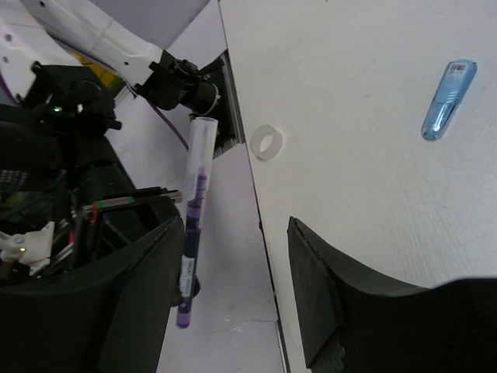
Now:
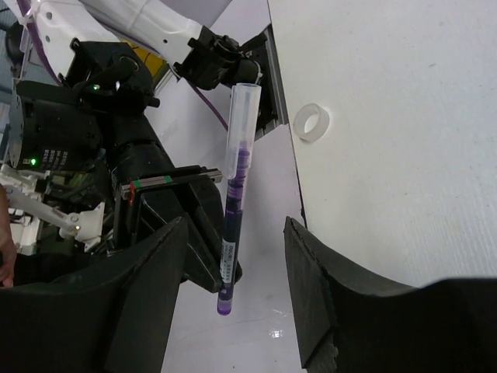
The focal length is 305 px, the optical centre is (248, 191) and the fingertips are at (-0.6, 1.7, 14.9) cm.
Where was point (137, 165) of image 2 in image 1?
[99, 186]
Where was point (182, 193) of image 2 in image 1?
[143, 213]
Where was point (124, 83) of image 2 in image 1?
[87, 106]
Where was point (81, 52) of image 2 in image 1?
[42, 75]
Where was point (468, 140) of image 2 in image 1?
[397, 160]
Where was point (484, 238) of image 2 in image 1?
[413, 243]
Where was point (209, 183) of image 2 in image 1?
[169, 203]
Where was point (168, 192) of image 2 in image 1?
[130, 212]
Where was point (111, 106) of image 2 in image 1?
[73, 127]
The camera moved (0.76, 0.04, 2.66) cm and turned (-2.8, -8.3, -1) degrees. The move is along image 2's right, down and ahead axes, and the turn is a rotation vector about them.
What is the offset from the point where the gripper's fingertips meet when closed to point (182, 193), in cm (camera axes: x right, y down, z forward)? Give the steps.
Match in image 1: (143, 213)
Lens distortion: small
Corrected for the turn = (143, 213) rotated by (2.8, 8.3, 1) degrees = (190, 196)
Parallax in x = 190 - 182 = 8 px, too small to triangulate
Depth ≈ 22.4 cm
Right of the camera = (x - centre x) · depth / focal length = (182 - 248) · 22.4 / 305 = -4.8 cm
Down from the camera = (y - centre y) · depth / focal length = (193 - 191) · 22.4 / 305 = 0.1 cm
From the fingertips = (right, down, depth) - fingertips = (-4.8, 0.1, 22.4) - (-0.6, 1.7, 14.9) = (-4.2, -1.6, 7.5) cm
Would the fingertips close on that exact spot? no
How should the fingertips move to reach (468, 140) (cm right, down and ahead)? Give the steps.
Match in image 1: (397, 160)
Lens distortion: small, but the parallax is too slight for a reliable depth
Depth ≈ 28.7 cm
Right of the camera ≈ 21.0 cm
Down from the camera ≈ -4.9 cm
From the fingertips = (right, down, depth) - fingertips = (21.0, -4.9, 28.7) - (-0.6, 1.7, 14.9) = (21.6, -6.6, 13.8) cm
Would the fingertips close on that exact spot? no
